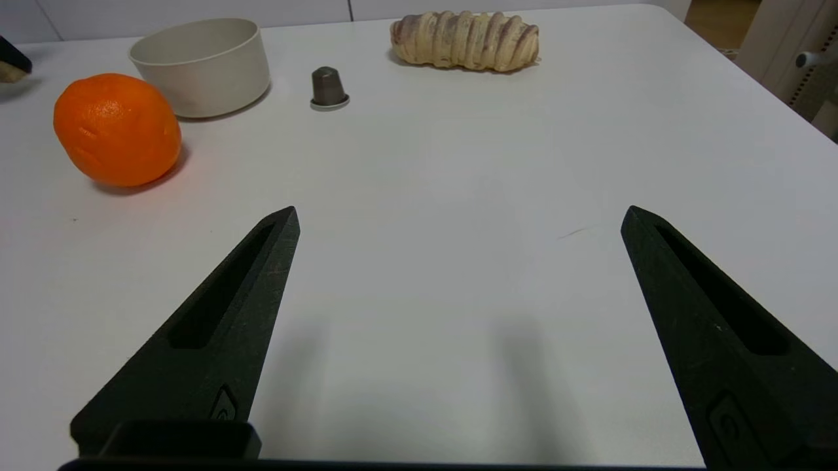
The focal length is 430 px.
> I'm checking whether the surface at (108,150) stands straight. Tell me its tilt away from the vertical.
~11°
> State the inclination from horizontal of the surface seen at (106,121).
~55°
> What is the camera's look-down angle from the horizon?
~44°
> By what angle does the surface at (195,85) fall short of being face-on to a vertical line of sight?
~77°
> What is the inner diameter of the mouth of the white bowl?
~0.11 m
